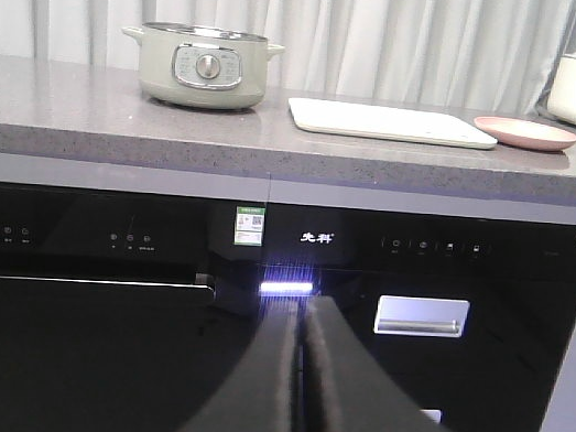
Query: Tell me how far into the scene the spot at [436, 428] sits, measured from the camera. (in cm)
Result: 7.1 cm
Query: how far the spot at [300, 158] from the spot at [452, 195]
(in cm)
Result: 25.5 cm
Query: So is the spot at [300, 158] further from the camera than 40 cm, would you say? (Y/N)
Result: Y
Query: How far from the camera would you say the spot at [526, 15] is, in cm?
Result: 136.8 cm
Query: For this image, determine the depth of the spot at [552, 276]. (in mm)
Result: 945 mm
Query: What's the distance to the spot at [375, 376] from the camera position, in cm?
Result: 8.6 cm
